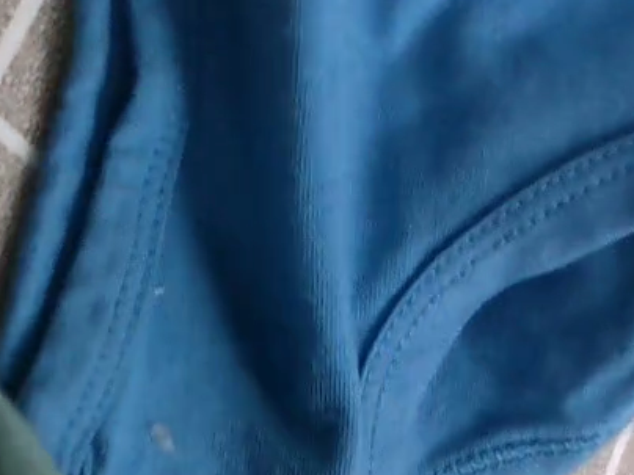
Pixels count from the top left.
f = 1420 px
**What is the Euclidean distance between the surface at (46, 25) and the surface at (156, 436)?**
2 in

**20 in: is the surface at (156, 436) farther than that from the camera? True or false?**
False

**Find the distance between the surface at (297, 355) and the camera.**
8 in

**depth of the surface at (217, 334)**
8 in

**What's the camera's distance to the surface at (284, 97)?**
8 in

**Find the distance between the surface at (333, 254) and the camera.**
8 in

